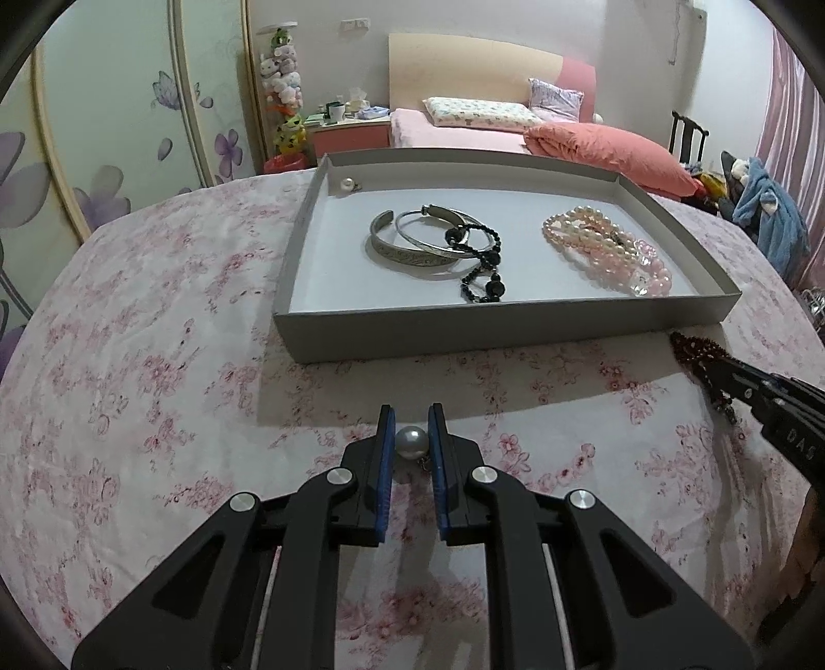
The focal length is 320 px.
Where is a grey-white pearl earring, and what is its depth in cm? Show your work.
Location: (410, 441)
Edge pixels: (412, 425), (412, 461)
Span in the image = 461 - 425 = 36 px
Actual span ≈ 1.4 cm
Distance = focal length * actual span / span in the image = 320 * 1.4 / 36 = 12.4 cm
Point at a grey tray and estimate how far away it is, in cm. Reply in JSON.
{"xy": [489, 330], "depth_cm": 13.9}
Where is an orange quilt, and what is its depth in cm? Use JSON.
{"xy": [608, 150], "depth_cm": 87.8}
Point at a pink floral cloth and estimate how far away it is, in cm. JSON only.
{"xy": [155, 362], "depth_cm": 14.4}
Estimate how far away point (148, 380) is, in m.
0.14
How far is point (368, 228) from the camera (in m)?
0.22
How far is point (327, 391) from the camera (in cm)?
13.9
